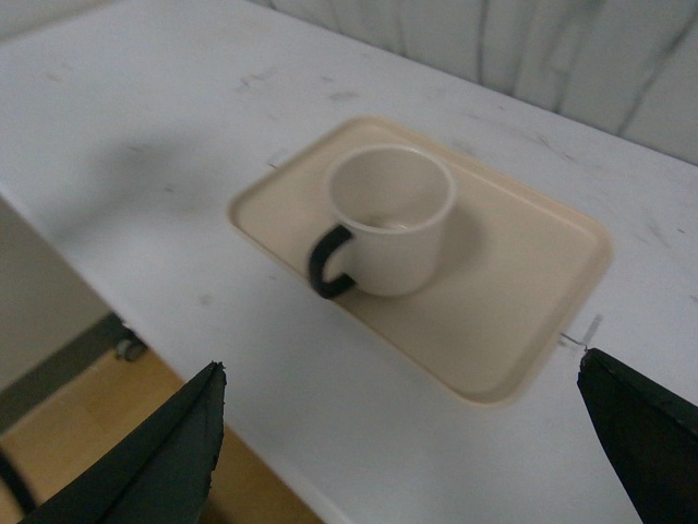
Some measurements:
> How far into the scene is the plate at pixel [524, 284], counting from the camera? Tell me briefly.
That's 36.7 cm.
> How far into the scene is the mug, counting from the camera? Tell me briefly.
That's 41.0 cm.
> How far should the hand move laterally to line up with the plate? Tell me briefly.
I'd say 13.9 cm right.
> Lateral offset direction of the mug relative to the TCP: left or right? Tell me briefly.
That's right.
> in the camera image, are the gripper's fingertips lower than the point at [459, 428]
No.
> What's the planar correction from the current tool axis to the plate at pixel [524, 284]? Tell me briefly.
The gripper should go 13.9 cm right and 12.7 cm down.
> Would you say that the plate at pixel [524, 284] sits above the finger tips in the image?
Yes.
